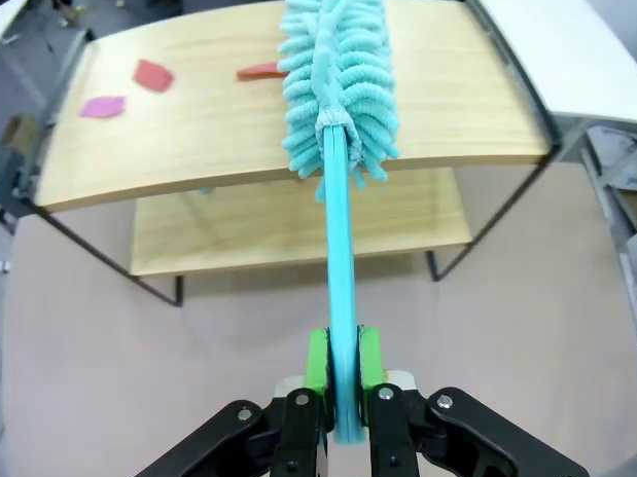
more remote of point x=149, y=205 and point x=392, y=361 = Point x=392, y=361
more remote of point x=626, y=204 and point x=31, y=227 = Point x=626, y=204
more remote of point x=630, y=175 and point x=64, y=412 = Point x=630, y=175
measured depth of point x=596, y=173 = 1.613 m
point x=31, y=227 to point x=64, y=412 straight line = 0.375 m
